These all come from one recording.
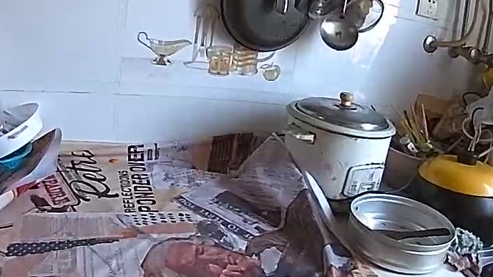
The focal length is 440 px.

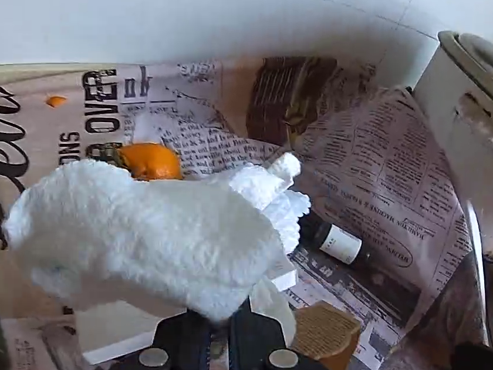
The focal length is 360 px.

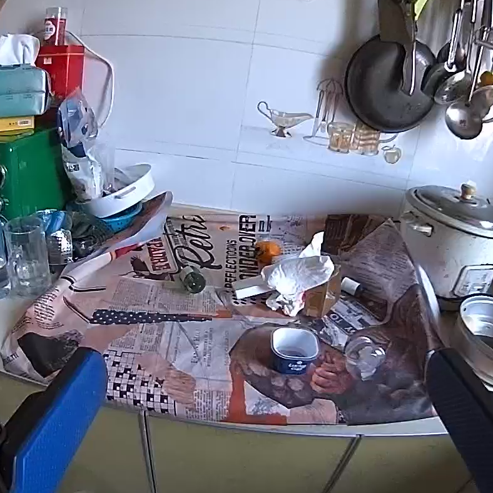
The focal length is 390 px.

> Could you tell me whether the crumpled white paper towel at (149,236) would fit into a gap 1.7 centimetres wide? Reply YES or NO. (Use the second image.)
NO.
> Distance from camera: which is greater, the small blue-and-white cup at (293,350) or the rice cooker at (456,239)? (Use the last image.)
The rice cooker sits farther back.
